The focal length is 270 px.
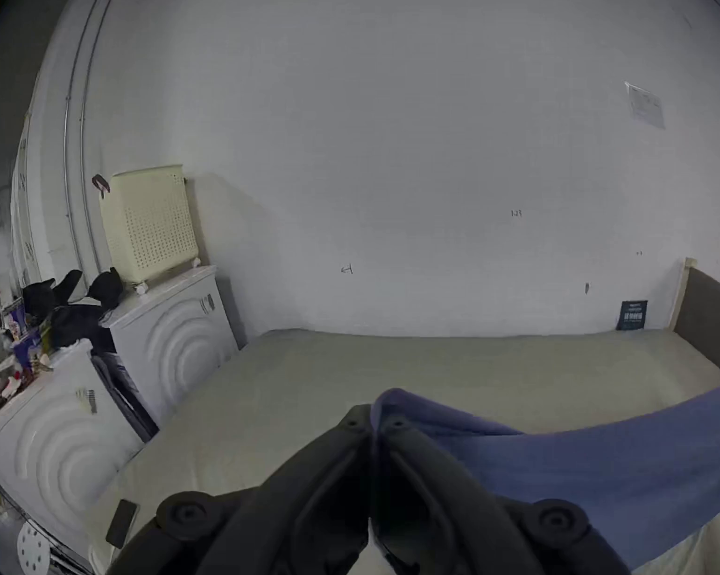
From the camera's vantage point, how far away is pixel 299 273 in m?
1.104

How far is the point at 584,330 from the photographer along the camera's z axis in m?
0.841

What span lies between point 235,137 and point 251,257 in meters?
0.552

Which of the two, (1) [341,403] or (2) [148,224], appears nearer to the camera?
(1) [341,403]

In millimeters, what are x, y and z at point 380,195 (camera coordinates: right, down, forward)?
(71, -328, 907)

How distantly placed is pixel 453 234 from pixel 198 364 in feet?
3.661

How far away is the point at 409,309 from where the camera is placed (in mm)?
1025

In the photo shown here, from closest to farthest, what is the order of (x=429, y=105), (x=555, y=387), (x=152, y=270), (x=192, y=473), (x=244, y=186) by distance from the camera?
1. (x=192, y=473)
2. (x=555, y=387)
3. (x=429, y=105)
4. (x=152, y=270)
5. (x=244, y=186)

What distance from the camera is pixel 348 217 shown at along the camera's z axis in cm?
96.6

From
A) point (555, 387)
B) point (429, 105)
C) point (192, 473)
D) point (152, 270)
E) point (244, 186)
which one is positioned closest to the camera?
point (192, 473)

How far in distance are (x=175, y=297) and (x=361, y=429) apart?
1.053m

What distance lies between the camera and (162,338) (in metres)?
0.782

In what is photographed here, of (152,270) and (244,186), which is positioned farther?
(244,186)

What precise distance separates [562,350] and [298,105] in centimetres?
135.1

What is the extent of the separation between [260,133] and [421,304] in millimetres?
961

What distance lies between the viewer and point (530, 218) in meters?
0.785

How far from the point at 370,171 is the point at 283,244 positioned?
0.464 m

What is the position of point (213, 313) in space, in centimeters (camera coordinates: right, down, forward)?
(-65.0, 10.8, 106.1)

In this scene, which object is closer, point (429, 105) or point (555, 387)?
point (555, 387)

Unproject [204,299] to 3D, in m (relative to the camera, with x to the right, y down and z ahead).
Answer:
(-0.667, 0.044, 1.012)

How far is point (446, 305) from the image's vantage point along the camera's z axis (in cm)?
97.7

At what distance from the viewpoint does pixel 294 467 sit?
0.066 m

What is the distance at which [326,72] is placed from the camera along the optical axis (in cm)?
78.0
